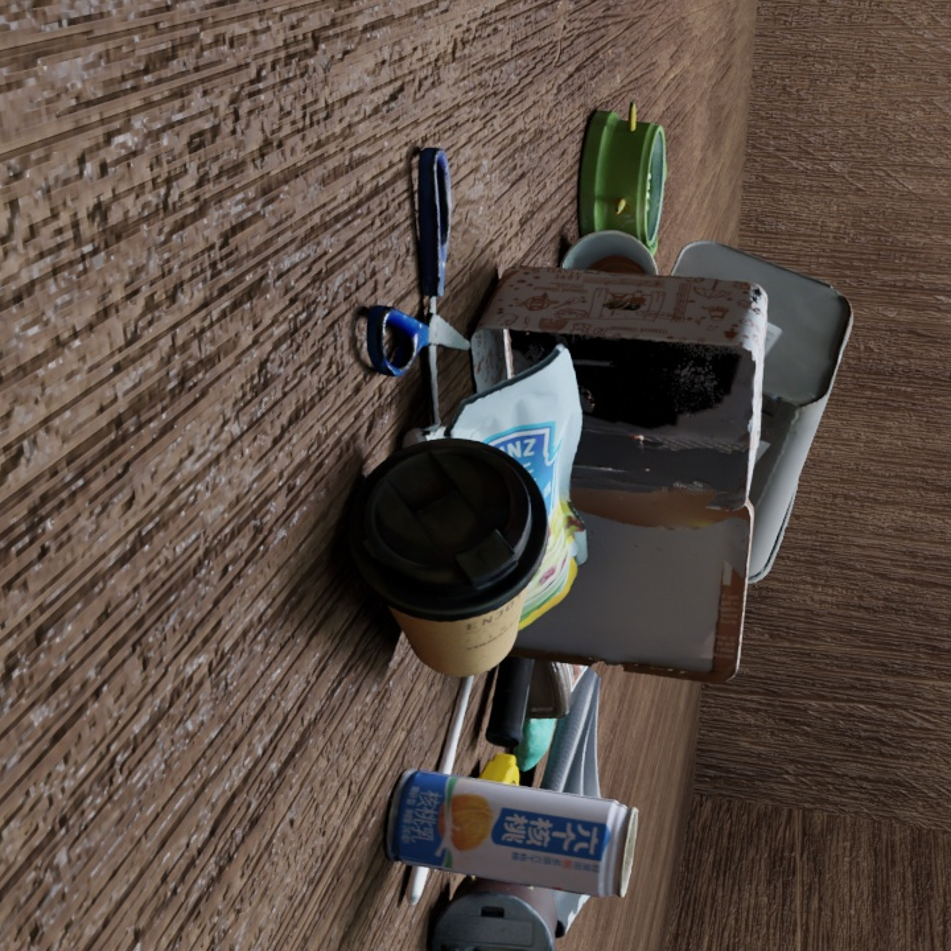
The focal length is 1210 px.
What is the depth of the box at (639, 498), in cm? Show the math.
Edge pixels: (625, 274), (625, 670)
Real size parallel to the image plane ~ 25.9 cm
Size in pixels = 670 - 274 = 396 px
Distance from the camera = focal length * real size / size in pixels = 1210 * 25.9 / 396 = 79.1 cm
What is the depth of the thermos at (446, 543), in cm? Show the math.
Edge pixels: (451, 438), (451, 677)
Real size parallel to the image plane ~ 11.9 cm
Size in pixels = 677 - 438 = 239 px
Distance from the camera = focal length * real size / size in pixels = 1210 * 11.9 / 239 = 60.2 cm
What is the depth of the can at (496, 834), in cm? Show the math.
Edge pixels: (388, 815), (634, 856)
Real size parallel to the image plane ~ 14.1 cm
Size in pixels = sqrt((634 - 388)**2 + (856 - 815)**2) = 249 px
Distance from the camera = focal length * real size / size in pixels = 1210 * 14.1 / 249 = 68.5 cm
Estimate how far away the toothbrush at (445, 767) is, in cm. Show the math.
Edge pixels: (468, 676), (411, 904)
Real size parallel to the image plane ~ 14.8 cm
Size in pixels = sqrt((468 - 411)**2 + (904 - 676)**2) = 235 px
Distance from the camera = focal length * real size / size in pixels = 1210 * 14.8 / 235 = 76.2 cm
